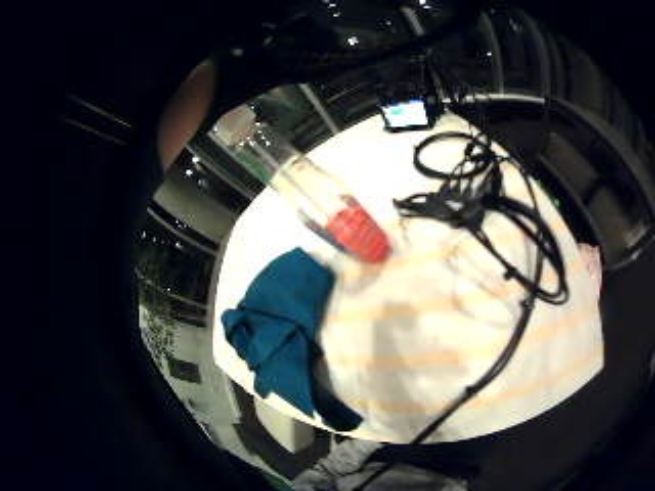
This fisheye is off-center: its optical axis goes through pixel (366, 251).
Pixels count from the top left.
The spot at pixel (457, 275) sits 170mm from the camera.
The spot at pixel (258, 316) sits 244mm from the camera.
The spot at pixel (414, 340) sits 160mm from the camera.
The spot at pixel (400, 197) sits 263mm from the camera.
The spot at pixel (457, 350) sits 133mm from the camera.
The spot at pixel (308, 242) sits 329mm from the camera.
